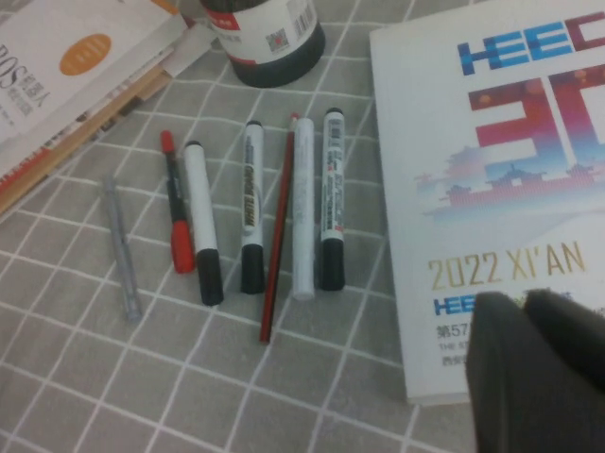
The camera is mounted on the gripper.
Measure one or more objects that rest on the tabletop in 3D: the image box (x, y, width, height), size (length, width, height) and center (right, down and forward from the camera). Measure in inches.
white marker: [320, 109, 25, 182]; [5.5, 0.6, 0.6]; [0.9, -0.8, 15.4] in
white marker: [241, 121, 24, 173]; [5.5, 0.6, 0.7]; [-1.3, -0.6, 15.8] in
white marker: [184, 142, 40, 164]; [5.3, 0.7, 0.7]; [-2.7, -0.2, 16.0] in

